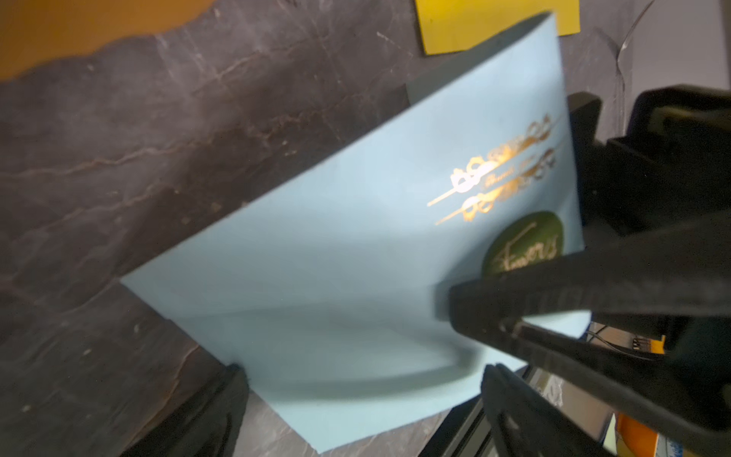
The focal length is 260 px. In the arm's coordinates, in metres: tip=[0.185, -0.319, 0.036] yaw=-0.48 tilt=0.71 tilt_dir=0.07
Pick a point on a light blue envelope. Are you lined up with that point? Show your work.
Light blue envelope: at (427, 208)
Where the gripper would land if lowered straight down: (326, 340)
Offset right in the image ≈ 0.007 m
Offset up in the image ≈ 0.058 m
Image right, in the arm's axes = (cos(yaw), sin(yaw)) = (cos(-0.48), sin(-0.48)) = (0.887, -0.462)
Image up, in the arm's axes = (-sin(yaw), cos(yaw)) = (0.462, 0.887)
Move = offset right * image right + offset up * image up = 0.007 * (0.887, -0.462) + 0.058 * (0.462, 0.887) = (0.033, 0.048) m
New position = tip + move = (0.185, -0.319) + (0.033, 0.048) = (0.218, -0.271) m
Distance to move = sqrt(0.033^2 + 0.048^2) = 0.058 m
Lined up (within 0.02 m)? 0.058 >= 0.02, so no
